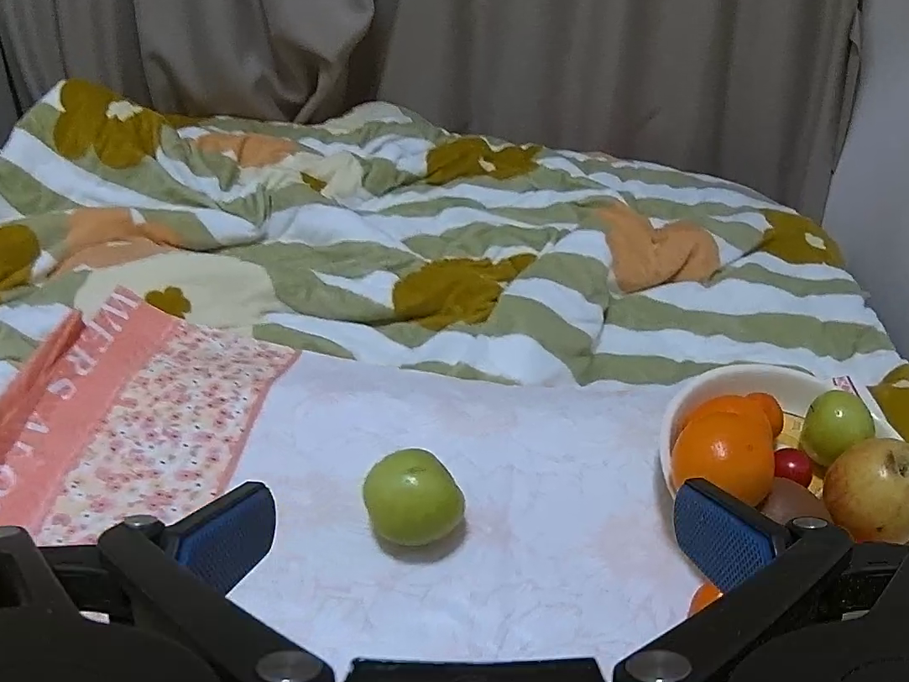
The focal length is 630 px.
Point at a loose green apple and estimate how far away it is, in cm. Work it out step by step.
Pixel: (414, 496)
Opposite edges: (393, 452), (431, 545)
Apparent size = √((431 - 393)² + (545 - 452)²) = 100 px
Real size ≈ 5.3 cm
Distance = focal length · real size / apparent size = 630 · 5.3 / 100 = 33.4 cm
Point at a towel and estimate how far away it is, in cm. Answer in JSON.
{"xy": [557, 431], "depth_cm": 40.9}
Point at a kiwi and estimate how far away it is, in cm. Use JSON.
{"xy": [793, 501], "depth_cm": 31.0}
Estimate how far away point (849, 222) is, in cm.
120.3
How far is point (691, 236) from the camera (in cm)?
97.8
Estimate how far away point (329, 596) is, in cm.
30.0
